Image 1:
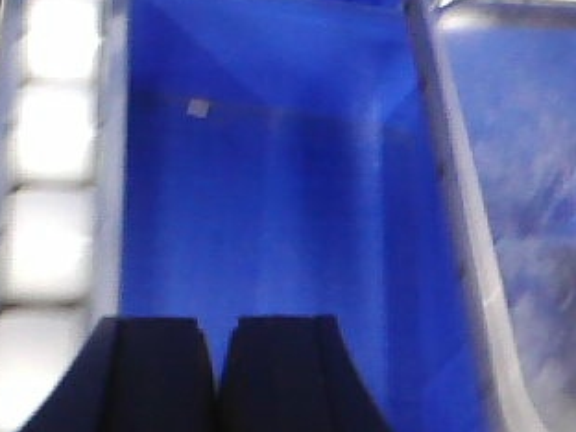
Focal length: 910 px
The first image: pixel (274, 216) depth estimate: 0.878 metres
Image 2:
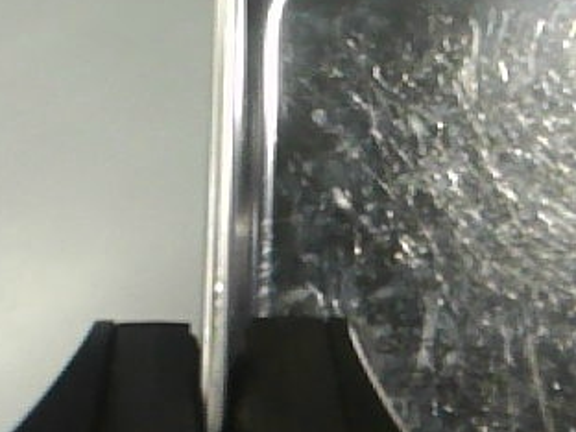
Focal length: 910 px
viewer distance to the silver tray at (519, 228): 0.156 metres
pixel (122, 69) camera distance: 1.468 metres
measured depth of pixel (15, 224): 1.244 metres
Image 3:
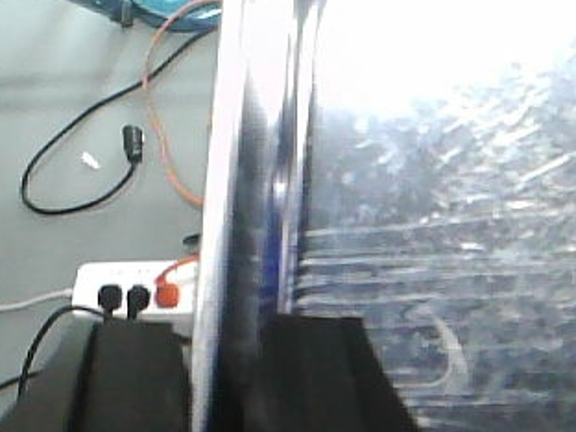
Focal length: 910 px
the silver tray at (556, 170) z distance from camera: 0.181 metres
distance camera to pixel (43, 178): 1.407 metres
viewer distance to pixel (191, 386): 0.113 metres
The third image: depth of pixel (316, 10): 0.191 metres
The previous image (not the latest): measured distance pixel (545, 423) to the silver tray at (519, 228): 0.035 metres
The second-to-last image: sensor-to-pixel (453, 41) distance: 0.159 metres
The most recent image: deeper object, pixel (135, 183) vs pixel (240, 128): pixel (135, 183)
